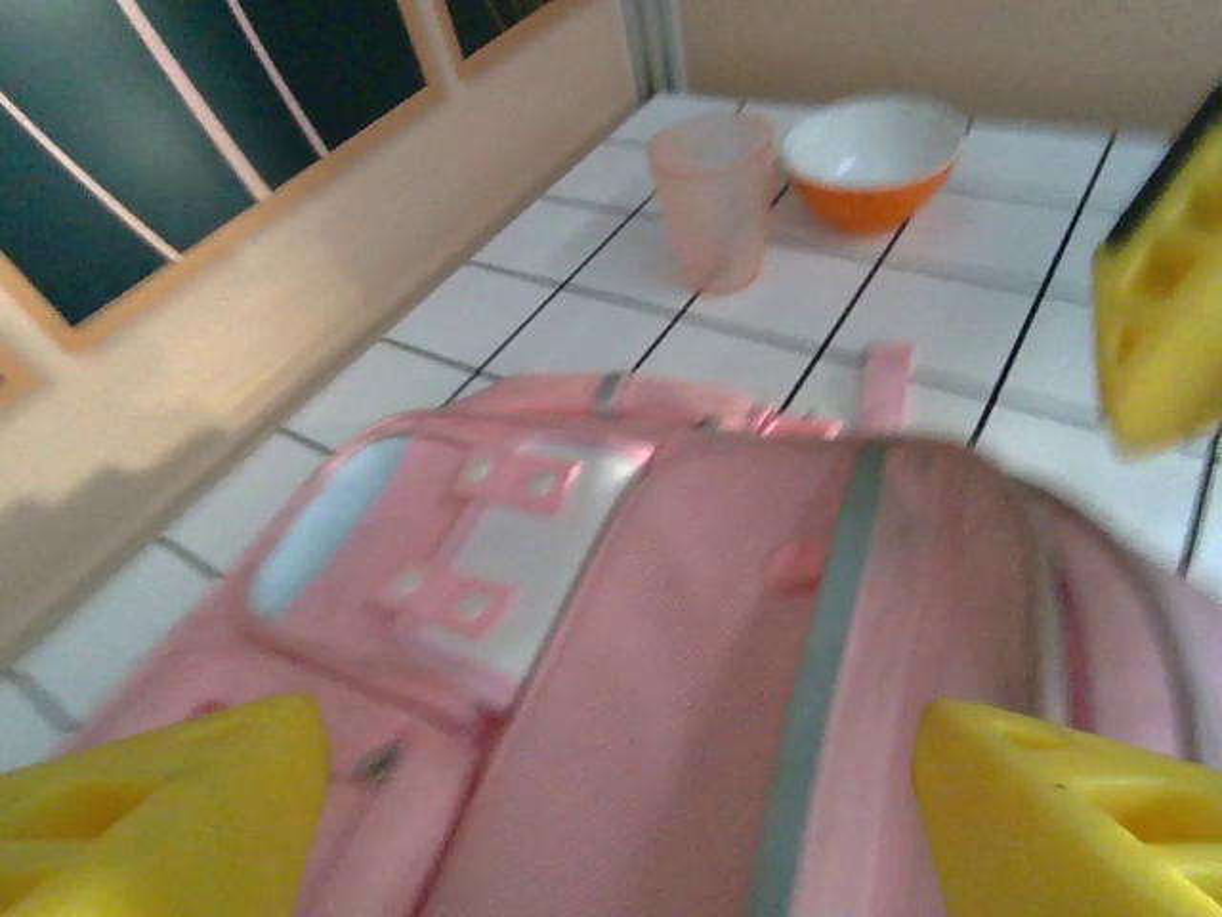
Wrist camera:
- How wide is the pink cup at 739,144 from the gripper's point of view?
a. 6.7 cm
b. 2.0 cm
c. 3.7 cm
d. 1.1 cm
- a
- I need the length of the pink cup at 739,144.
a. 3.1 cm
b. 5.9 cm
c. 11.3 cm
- c
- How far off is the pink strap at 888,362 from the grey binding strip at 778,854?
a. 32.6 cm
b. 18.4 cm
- a
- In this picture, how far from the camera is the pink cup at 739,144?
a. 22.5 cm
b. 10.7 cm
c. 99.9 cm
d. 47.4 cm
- d
